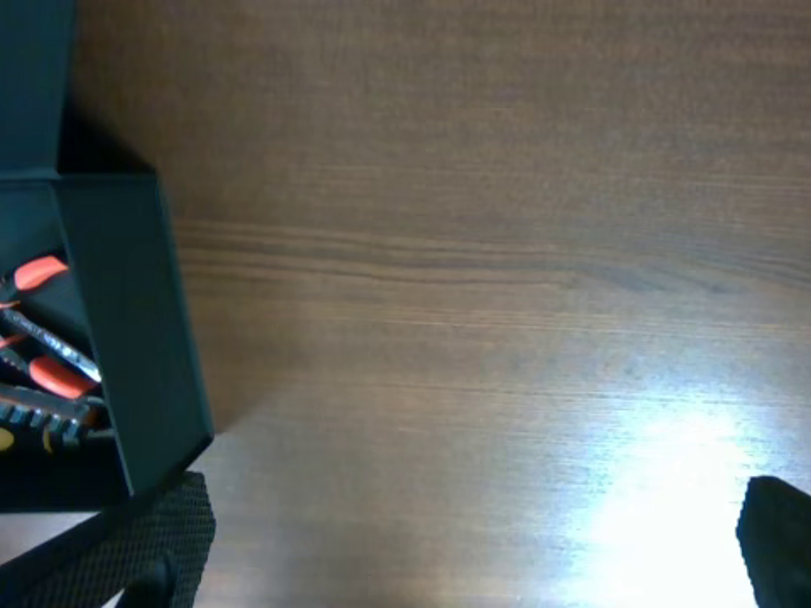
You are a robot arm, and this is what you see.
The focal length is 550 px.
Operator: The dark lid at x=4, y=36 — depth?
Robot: approx. 10.4 inches
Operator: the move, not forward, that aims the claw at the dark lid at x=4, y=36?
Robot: 9.0 inches to the left / 3.1 inches up
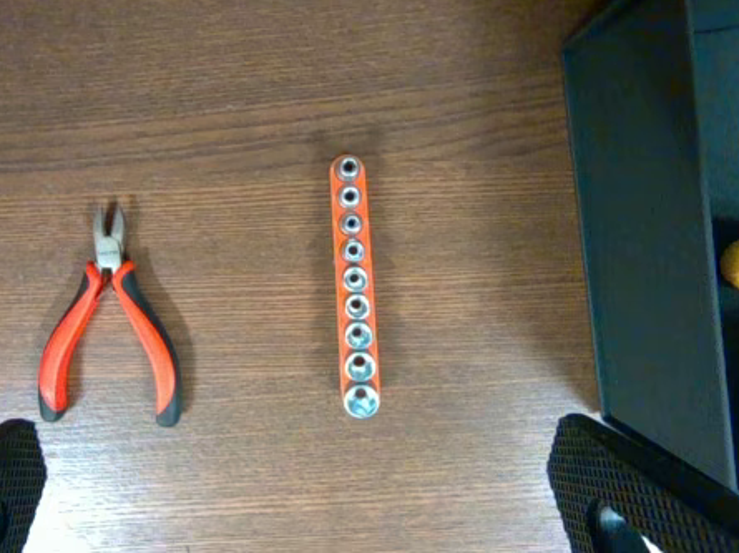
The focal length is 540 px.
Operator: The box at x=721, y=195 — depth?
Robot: approx. 9.8 inches
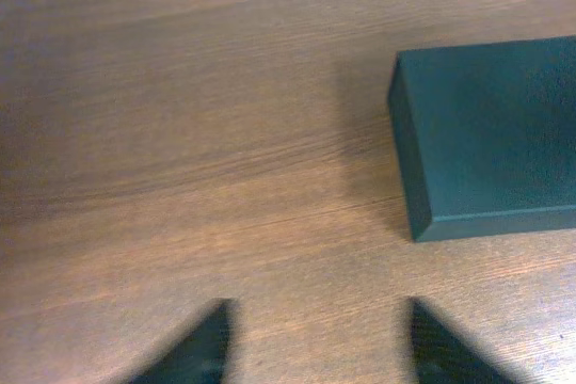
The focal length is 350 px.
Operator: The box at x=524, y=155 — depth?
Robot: approx. 12.0 inches
